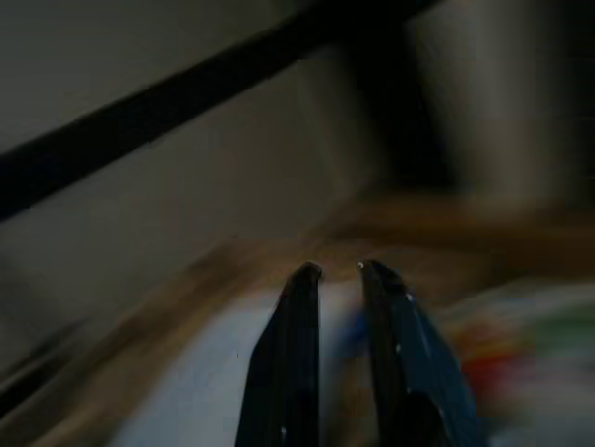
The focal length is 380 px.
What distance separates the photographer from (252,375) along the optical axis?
0.246ft

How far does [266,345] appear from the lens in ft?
0.263

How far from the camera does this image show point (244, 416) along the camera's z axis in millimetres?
69

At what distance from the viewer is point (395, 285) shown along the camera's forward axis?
9.1 cm

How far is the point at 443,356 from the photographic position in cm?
7.5

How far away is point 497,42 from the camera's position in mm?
837

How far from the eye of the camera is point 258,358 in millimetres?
78

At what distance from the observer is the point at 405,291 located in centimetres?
9.0
